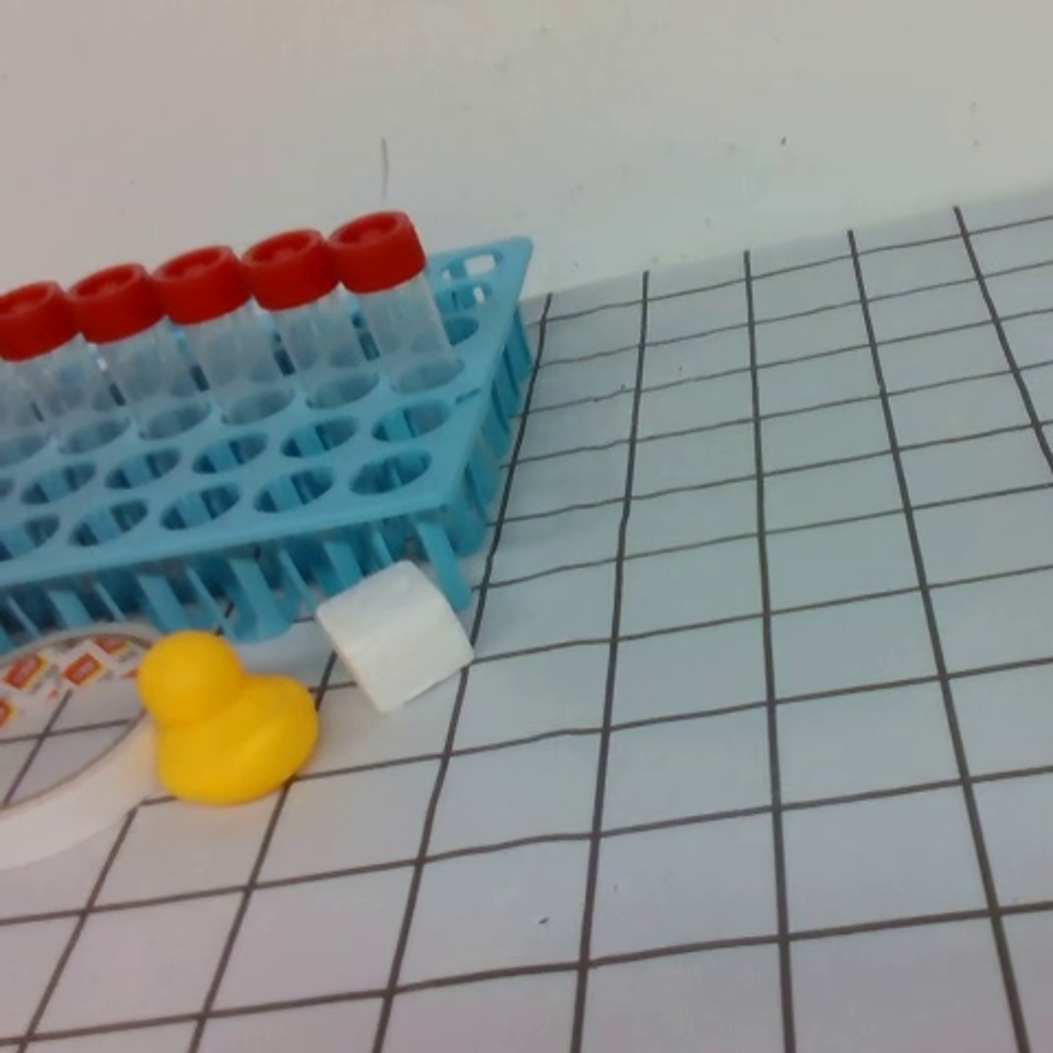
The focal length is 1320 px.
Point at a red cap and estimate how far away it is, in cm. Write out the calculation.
Location: (378, 251)
Edges: (336, 268), (415, 237)
Size in pixels = √((415 - 336)² + (268 - 237)²) = 85 px
Actual size ≈ 2.4 cm
Distance = focal length × actual size / size in pixels = 1320 × 2.4 / 85 = 37.3 cm
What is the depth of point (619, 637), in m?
0.351
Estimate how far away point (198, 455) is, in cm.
38.7
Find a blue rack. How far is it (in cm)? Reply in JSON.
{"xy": [227, 527], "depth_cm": 35.1}
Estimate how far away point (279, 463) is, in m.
0.373
